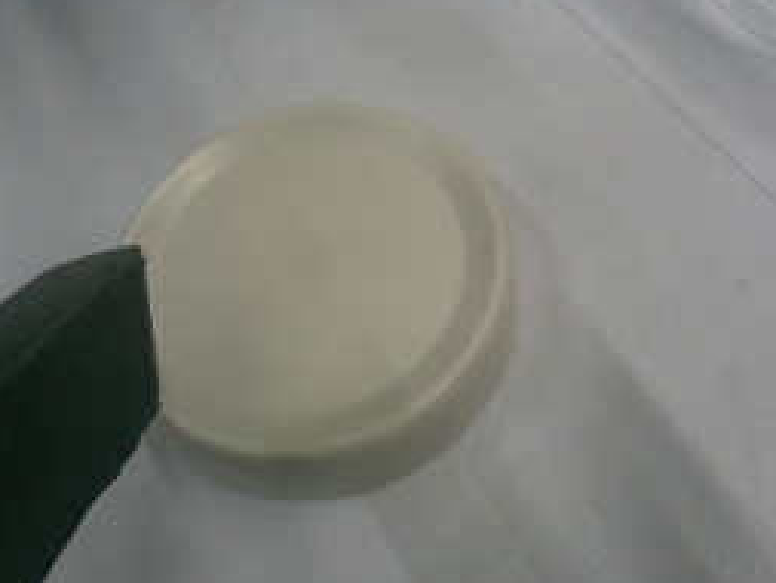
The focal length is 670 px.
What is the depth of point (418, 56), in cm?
18.8
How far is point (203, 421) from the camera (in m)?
0.119
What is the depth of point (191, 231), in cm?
13.9
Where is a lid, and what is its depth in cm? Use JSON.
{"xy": [320, 234], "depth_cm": 13.7}
